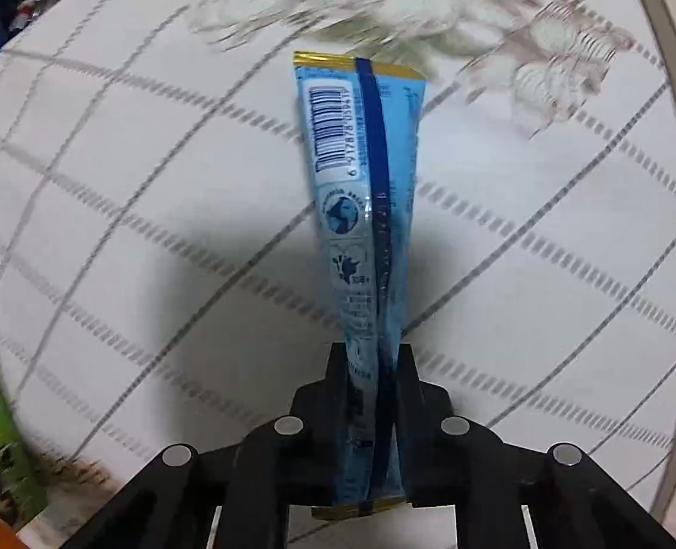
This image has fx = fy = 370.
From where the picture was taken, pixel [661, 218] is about 11.4 cm away.
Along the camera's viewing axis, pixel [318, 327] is 13.9 cm out.
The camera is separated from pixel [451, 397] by 13.7 cm.
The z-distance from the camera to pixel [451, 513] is 14.6 cm.
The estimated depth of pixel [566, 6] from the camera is 10.5 cm.
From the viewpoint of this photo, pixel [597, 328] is 12.6 cm away.
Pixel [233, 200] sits 13.4 cm from the camera.
